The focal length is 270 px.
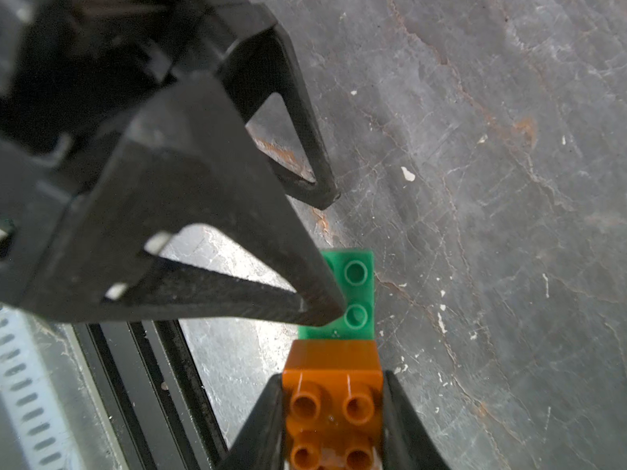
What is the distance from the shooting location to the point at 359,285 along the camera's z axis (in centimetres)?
10.6

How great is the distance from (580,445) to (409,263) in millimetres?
162

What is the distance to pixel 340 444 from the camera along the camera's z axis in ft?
0.271

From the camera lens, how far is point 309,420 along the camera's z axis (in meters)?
0.080

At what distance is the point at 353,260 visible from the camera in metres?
0.108

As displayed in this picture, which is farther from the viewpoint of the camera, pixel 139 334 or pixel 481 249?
pixel 139 334

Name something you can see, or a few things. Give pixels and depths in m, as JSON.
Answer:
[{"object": "green brick", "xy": [355, 294], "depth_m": 0.106}, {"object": "orange brick", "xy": [330, 403], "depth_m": 0.083}]

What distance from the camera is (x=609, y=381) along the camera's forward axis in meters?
0.166

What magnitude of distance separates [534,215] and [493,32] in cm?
11.8

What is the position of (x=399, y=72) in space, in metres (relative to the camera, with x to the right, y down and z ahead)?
(0.059, -0.103, 0.178)

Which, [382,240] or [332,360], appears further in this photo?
[382,240]

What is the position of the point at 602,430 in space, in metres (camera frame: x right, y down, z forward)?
(0.196, 0.123, 0.167)

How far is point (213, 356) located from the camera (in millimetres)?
197

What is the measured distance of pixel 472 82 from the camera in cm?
17.3

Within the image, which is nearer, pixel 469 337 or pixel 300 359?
pixel 300 359

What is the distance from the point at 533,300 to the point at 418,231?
0.292 ft

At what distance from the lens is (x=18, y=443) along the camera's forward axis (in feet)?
0.691
